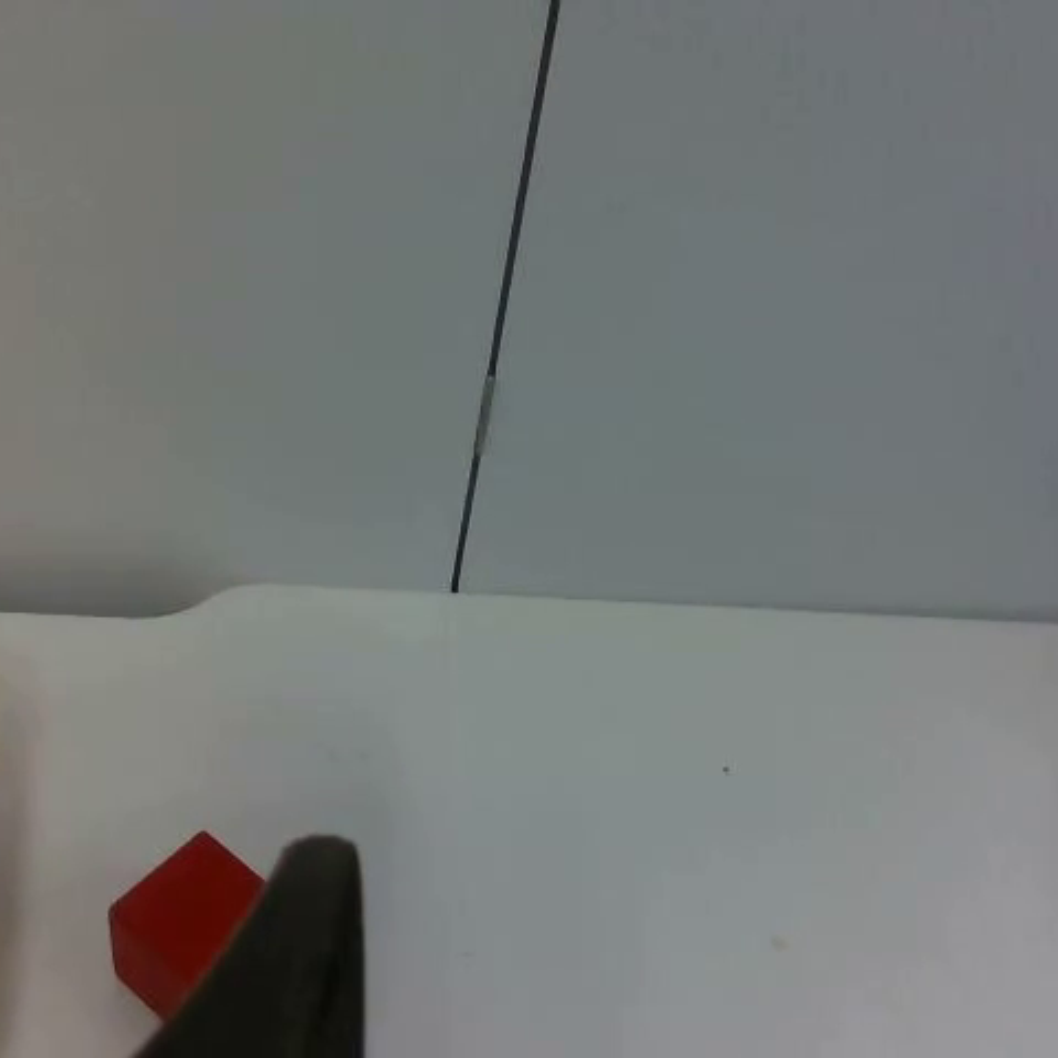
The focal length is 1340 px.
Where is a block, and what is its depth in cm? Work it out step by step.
Position in the image: (184, 913)
Endpoints: (124, 984), (228, 850)
Span in the image = √((228 − 124)² + (984 − 850)²) = 170 px
Real span ≈ 6.5 cm
Distance = focal length × real span / span in the image = 1340 × 6.5 / 170 = 51.2 cm
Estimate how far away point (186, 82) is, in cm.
50.2
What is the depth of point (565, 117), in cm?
51.8
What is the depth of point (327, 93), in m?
0.51
